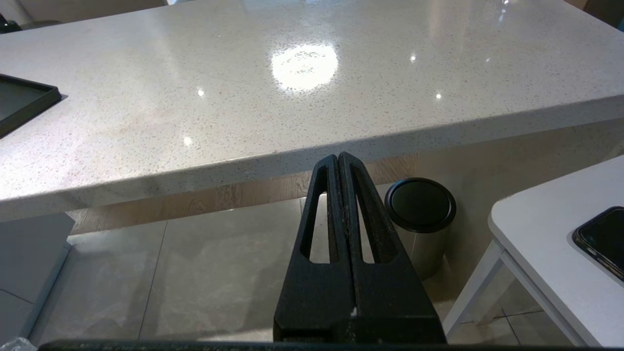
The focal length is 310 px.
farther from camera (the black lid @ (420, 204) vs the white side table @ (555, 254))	the black lid
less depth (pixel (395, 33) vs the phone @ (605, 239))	the phone @ (605, 239)
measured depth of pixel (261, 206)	1.324m
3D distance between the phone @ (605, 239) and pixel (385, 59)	0.343m
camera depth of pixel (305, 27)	0.569m
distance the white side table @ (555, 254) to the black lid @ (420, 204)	0.548m
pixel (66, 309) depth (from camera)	1.122m
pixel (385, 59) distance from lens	0.457m
